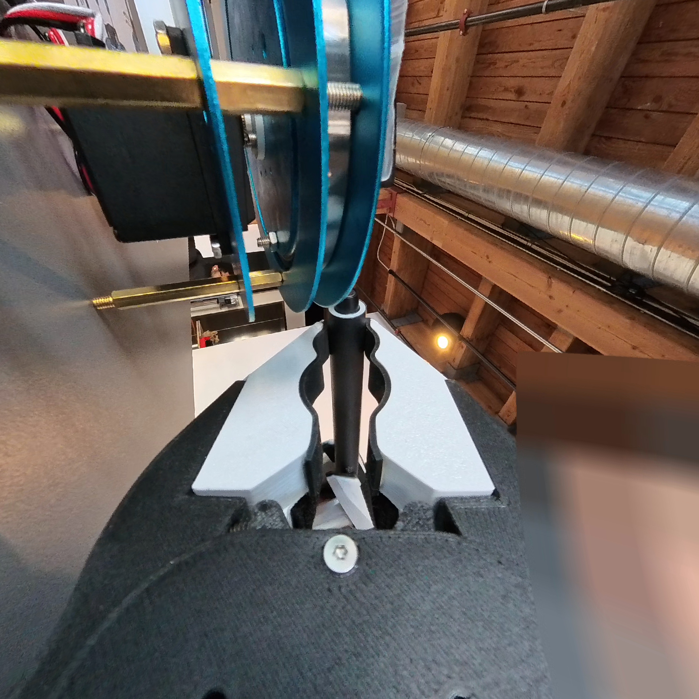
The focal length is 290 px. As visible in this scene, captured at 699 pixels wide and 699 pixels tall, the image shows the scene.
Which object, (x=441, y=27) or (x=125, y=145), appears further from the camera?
(x=441, y=27)

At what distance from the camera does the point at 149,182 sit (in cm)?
8.4

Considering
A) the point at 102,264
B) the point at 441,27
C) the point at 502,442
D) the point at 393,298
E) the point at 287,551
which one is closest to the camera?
the point at 287,551

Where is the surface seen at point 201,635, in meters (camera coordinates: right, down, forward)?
(-0.021, 0.041, 0.042)

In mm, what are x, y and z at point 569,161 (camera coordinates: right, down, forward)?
(1046, -891, 1392)

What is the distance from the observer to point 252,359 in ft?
9.86

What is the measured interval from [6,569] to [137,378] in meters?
0.09

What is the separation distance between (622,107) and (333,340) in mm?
2531

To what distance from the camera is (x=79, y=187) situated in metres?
0.11

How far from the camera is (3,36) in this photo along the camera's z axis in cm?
9.4

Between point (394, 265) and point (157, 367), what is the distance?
11.092 ft

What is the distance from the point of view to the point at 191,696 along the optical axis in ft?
0.12

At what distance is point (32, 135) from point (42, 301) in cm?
5.7

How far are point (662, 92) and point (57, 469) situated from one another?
2.55 metres

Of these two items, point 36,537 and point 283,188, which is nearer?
point 36,537

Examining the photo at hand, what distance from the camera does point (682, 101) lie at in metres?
1.43

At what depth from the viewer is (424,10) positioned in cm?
270.8

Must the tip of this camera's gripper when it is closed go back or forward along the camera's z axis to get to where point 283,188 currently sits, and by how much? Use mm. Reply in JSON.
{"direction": "back", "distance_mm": 70}

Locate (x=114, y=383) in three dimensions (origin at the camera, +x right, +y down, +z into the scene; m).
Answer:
(-0.081, 0.012, 0.102)

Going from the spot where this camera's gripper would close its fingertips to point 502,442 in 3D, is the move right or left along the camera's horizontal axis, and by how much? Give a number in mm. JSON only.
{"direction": "right", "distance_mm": 39}

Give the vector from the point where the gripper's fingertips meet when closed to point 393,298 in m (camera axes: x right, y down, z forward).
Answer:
(0.537, -0.601, 3.401)

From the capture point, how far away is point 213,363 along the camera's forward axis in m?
2.91

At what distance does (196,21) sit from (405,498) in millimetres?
95

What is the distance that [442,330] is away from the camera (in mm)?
3003

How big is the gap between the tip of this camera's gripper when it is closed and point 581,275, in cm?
198.5

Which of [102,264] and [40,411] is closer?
[40,411]

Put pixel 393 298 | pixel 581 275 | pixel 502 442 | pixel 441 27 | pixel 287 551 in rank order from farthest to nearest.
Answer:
pixel 393 298, pixel 441 27, pixel 581 275, pixel 502 442, pixel 287 551
